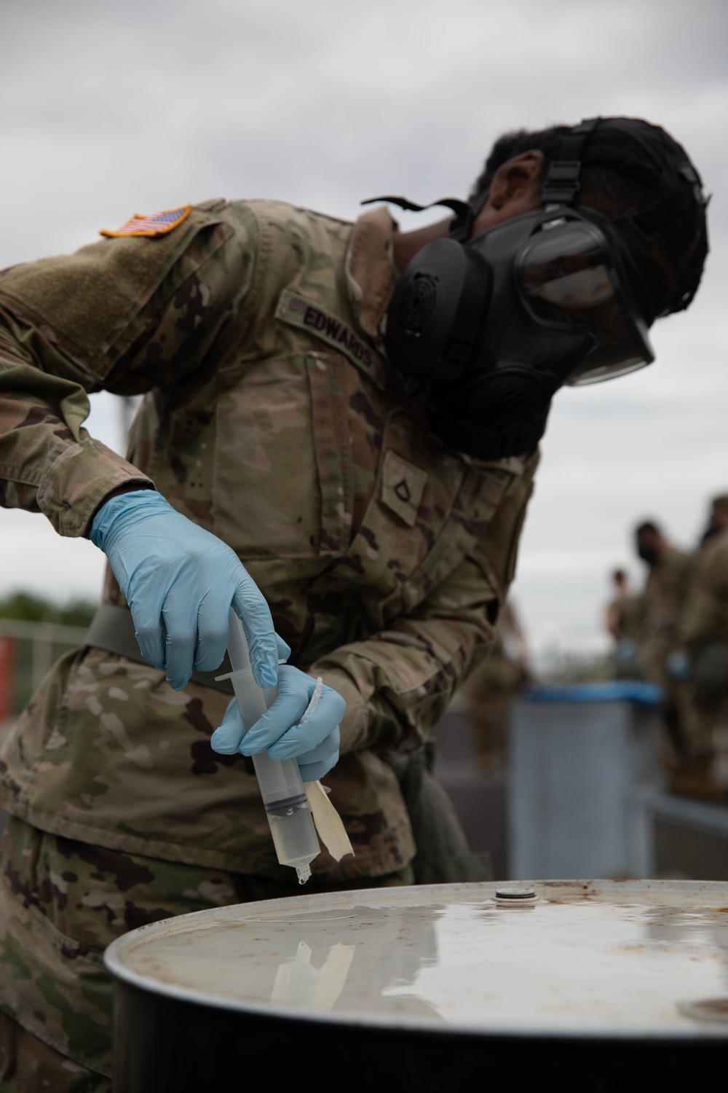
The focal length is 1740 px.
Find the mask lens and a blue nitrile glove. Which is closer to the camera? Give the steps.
Mask lens: pixel (584, 299), depth ≈ 147.2 cm
Blue nitrile glove: pixel (183, 588), depth ≈ 119.6 cm
Depths: 119.6 < 147.2
Answer: blue nitrile glove
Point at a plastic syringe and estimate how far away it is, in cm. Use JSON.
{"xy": [273, 771], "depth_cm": 121.7}
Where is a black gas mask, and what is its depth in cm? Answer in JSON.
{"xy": [528, 308], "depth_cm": 146.6}
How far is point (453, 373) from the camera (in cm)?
145.6
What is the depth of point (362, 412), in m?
1.465
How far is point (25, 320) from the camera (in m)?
1.333
